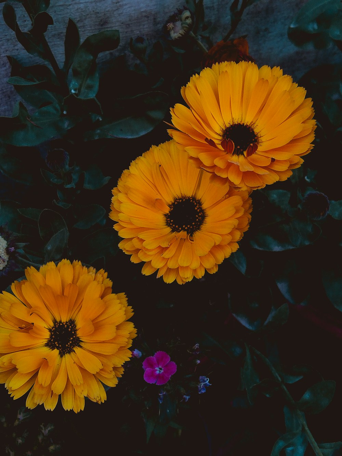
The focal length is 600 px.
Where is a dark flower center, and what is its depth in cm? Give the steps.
Location: (185, 215)
Edge pixels: (167, 224), (201, 206)
Apparent size = sqrt((201 - 167)^2 + (224 - 206)^2) = 38 px
Actual size: about 1.9 cm
Distance = focal length * actual size / apparent size = 600 * 1.9 / 38 = 30.0 cm
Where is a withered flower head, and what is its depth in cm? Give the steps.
Location: (228, 52)
Edge pixels: (203, 57), (248, 48)
Apparent size = sqrt((248 - 203)^2 + (57 - 48)^2) = 46 px
Actual size: about 2.2 cm
Distance = focal length * actual size / apparent size = 600 * 2.2 / 46 = 28.7 cm
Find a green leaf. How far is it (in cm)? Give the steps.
Location: (133, 117)
Edge pixels: (86, 139), (168, 100)
Apparent size = sqrt((168 - 86)^2 + (139 - 100)^2) = 91 px
Actual size: about 4.9 cm
Distance = focal length * actual size / apparent size = 600 * 4.9 / 91 = 32.3 cm
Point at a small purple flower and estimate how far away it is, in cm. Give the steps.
Location: (158, 368)
Edge pixels: (145, 380), (169, 358)
Apparent size = sqrt((169 - 145)^2 + (380 - 358)^2) = 33 px
Actual size: about 1.6 cm
Distance = focal length * actual size / apparent size = 600 * 1.6 / 33 = 29.1 cm
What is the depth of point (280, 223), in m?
0.299
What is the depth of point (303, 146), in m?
0.251
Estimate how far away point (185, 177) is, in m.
0.290
